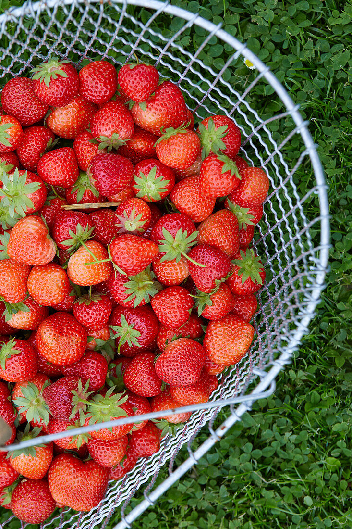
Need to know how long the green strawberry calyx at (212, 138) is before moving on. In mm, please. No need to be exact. 29 millimetres
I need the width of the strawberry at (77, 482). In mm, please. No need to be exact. 43 millimetres
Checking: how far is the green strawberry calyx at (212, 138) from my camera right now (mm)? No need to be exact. 487 millimetres
